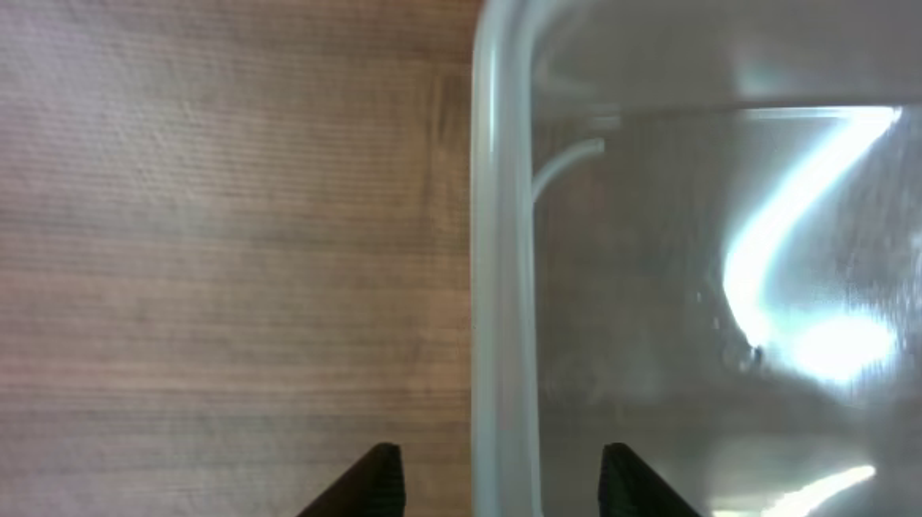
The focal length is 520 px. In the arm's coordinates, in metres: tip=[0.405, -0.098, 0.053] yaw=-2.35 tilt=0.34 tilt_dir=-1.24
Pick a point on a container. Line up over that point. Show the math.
Container: pixel (744, 206)
Spot straight below the gripper: (468, 363)
Offset right in the image ≈ 0.087 m
Offset up in the image ≈ 0.050 m
Image right, in the arm's axes = (cos(yaw), sin(yaw)) = (cos(-2.35), sin(-2.35)) = (-0.703, -0.711)
Image up, in the arm's axes = (-sin(yaw), cos(yaw)) = (0.711, -0.703)
Move = offset right × image right + offset up × image up = 0.087 × (-0.703, -0.711) + 0.050 × (0.711, -0.703) = (-0.026, -0.097) m
Target = tip + move = (0.405, -0.098) + (-0.026, -0.097) = (0.379, -0.195) m
Distance to move = √((-0.026)² + (-0.097)²) = 0.100 m
Lined up before the move (within 0.02 m)? 0.100 ≥ 0.02, so no
